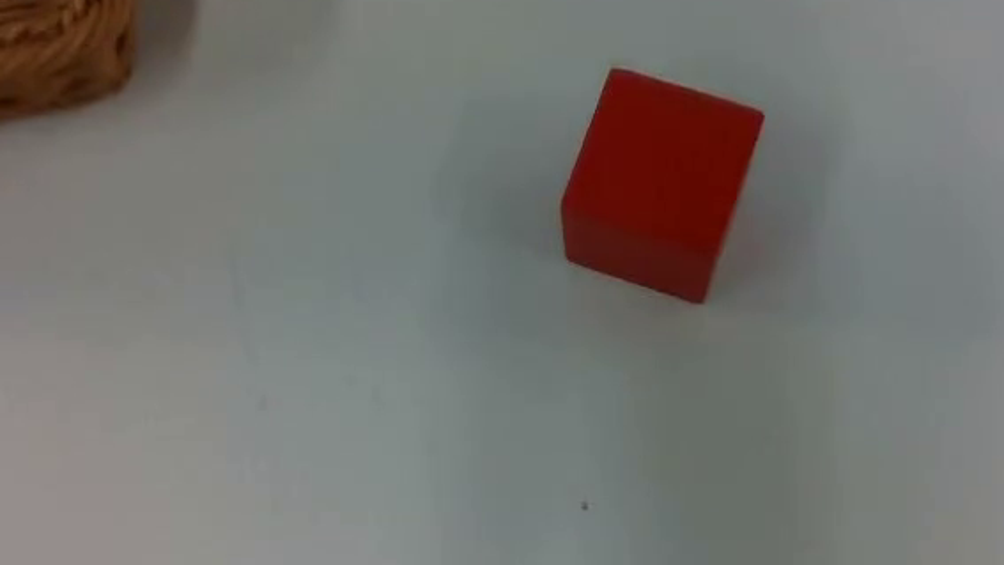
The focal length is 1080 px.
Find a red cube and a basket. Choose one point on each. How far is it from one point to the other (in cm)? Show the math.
Red cube: pixel (659, 183), depth ≈ 32.2 cm
Basket: pixel (62, 46), depth ≈ 31.9 cm
Gap in the image plane ≈ 17.9 cm
Depth gap = 32.2 - 31.9 = 0.3 cm
Total distance = √(gap in the image plane² + depth gap²) = √(17.9² + 0.3²) = 17.9 cm
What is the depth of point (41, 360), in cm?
36.9
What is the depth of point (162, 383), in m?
0.365
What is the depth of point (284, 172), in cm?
38.1
